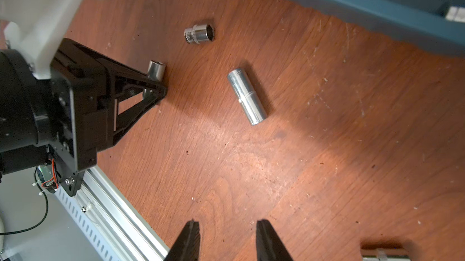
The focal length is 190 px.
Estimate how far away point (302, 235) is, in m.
0.172
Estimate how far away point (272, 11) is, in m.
0.154
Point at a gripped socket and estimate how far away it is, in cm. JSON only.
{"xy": [156, 70], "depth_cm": 20.3}
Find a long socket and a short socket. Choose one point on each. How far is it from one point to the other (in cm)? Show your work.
Long socket: pixel (247, 96), depth ≈ 15.8 cm
Short socket: pixel (200, 33), depth ≈ 16.9 cm
Gap in the image plane ≈ 6.7 cm
Depth gap = 16.9 - 15.8 = 1.1 cm
Straight-line distance = √(gap in the image plane² + depth gap²) = √(6.7² + 1.1²) = 6.8 cm
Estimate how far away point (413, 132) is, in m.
0.128
